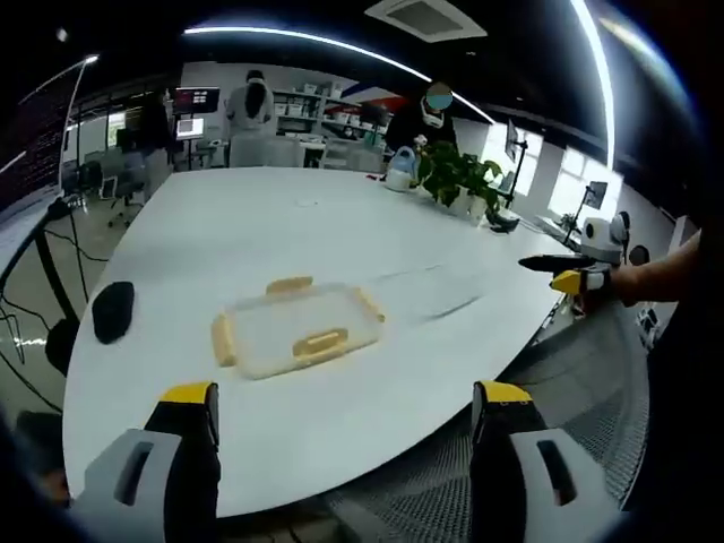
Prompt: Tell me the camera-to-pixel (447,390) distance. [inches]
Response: 9.0 in.

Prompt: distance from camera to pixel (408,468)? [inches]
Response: 6.1 in.

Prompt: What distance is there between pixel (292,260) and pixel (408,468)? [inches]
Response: 13.3 in.

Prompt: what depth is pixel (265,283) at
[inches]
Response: 12.7 in.

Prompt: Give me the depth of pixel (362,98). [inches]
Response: 190.8 in.

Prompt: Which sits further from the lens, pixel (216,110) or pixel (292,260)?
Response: Pixel (216,110).

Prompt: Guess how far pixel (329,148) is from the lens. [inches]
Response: 108.8 in.

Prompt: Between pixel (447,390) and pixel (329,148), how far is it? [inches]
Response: 121.8 in.

